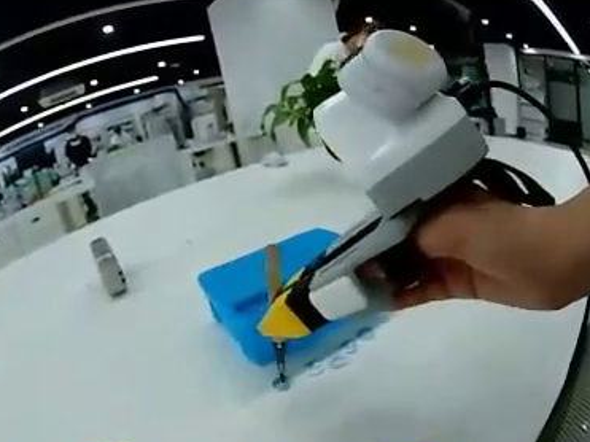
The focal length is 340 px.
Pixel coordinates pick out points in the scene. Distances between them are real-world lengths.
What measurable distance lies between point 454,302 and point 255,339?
0.699 ft

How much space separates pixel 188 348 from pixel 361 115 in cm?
27.9

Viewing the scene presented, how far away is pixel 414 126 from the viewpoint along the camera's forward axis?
0.139m

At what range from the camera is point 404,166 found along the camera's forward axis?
0.464ft

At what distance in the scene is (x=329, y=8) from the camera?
3.043 meters

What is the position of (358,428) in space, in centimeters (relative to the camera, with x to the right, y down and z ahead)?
(5.0, 14.4, 20.3)

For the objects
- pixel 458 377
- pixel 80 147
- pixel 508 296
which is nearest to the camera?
pixel 508 296

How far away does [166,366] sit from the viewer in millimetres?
291

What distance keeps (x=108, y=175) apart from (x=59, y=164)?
3.731 metres

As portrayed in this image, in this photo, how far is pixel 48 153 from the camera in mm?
3931

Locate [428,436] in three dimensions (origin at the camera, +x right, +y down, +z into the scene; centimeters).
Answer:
(9.9, 14.3, 18.6)

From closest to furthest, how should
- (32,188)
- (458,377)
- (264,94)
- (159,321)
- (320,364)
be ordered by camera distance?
1. (458,377)
2. (320,364)
3. (159,321)
4. (264,94)
5. (32,188)

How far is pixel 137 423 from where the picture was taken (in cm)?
22.2

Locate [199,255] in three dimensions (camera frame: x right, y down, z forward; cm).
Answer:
(-15.6, 5.4, 53.5)

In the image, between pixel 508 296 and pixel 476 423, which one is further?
pixel 476 423

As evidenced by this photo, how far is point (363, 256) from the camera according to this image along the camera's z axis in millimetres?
166

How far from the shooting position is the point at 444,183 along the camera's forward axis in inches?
5.69

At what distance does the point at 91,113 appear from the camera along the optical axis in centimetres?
420.8

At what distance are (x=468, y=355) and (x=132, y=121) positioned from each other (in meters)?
5.264

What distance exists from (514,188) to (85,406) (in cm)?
38.5

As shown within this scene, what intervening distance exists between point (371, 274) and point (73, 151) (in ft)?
16.826

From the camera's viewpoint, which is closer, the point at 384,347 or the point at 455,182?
the point at 455,182

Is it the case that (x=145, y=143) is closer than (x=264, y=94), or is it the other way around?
(x=145, y=143)
